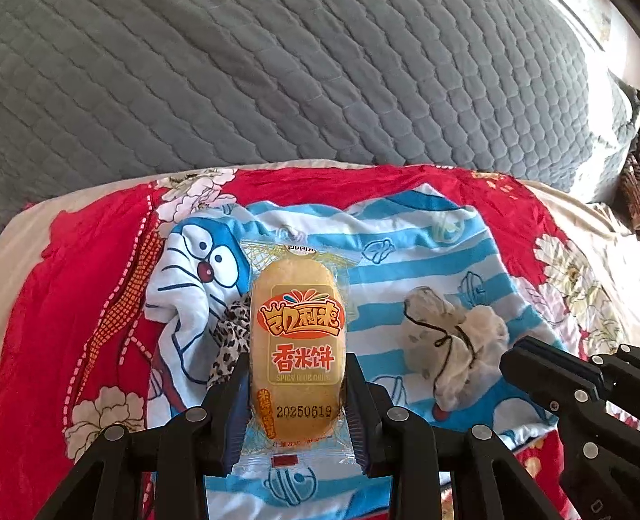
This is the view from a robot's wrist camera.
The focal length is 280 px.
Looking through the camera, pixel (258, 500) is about 0.111m away.
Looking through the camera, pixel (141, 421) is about 0.155m away.
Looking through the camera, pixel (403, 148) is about 0.468m away.
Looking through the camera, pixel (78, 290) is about 0.208m away.
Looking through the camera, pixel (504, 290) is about 0.219m away.
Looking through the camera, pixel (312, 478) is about 0.144m away.
